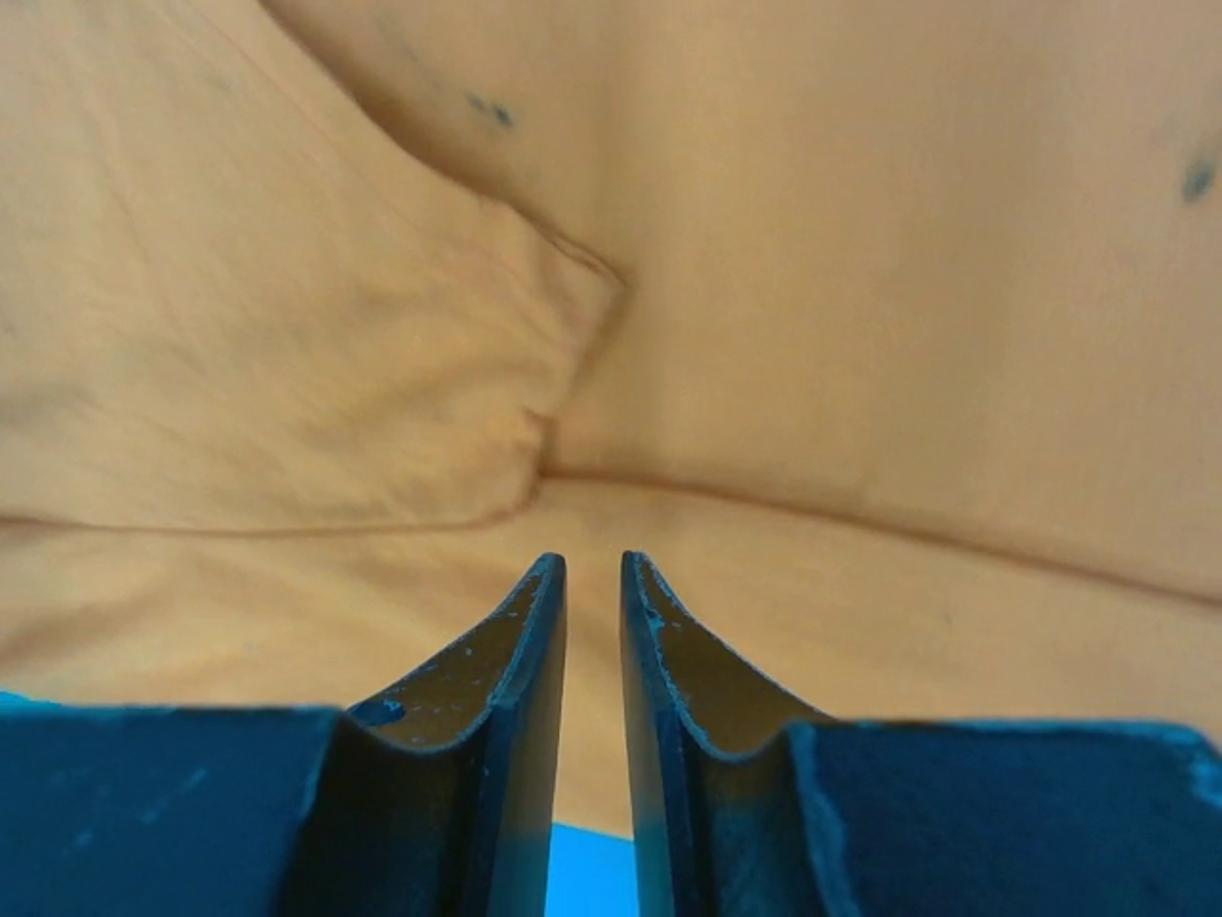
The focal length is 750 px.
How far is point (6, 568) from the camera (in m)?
0.213
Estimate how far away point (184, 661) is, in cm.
22.0
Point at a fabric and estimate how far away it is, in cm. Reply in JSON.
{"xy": [270, 325], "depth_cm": 18.8}
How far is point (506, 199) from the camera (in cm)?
17.2
